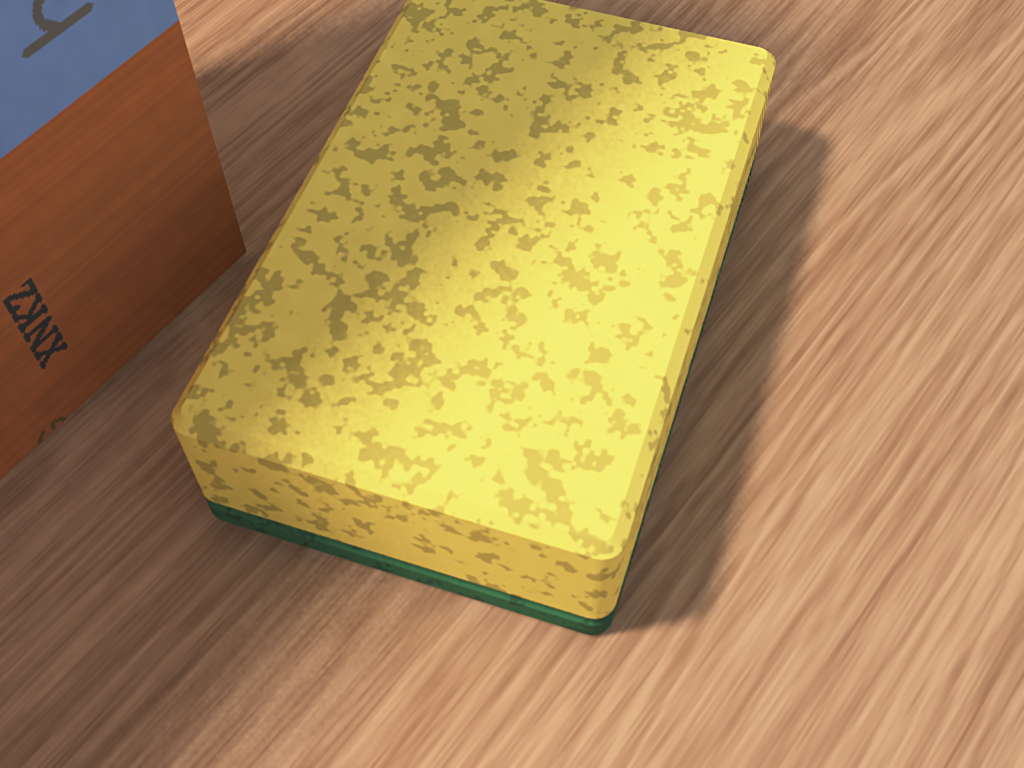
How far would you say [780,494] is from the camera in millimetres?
219

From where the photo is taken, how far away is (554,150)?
0.221m

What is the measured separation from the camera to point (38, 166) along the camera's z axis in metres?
0.190

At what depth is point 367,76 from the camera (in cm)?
23.2

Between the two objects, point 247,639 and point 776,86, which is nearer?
point 247,639

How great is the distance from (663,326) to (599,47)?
0.066 meters

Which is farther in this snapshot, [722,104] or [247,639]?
[722,104]

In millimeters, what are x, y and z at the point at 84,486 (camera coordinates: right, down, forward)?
(-76, 18, 220)

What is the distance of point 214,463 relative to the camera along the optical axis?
0.196 m

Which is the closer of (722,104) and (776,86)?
(722,104)

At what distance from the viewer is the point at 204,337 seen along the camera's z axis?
23.8cm

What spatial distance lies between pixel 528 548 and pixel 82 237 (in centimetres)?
9.2

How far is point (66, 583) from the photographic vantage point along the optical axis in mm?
210

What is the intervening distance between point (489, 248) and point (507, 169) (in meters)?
0.018

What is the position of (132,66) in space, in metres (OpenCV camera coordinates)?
(-0.060, -0.050, 0.196)

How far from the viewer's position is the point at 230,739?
19.5 cm

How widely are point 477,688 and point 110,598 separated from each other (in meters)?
0.064

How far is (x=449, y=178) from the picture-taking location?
8.55 inches

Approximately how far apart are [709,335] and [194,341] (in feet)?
0.325

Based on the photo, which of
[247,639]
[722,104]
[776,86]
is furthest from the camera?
[776,86]

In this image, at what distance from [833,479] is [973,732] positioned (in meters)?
0.048

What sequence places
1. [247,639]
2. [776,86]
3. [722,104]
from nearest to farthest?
[247,639] → [722,104] → [776,86]

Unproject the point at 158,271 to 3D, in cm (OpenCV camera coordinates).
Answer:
(-6.5, -2.1, 22.8)
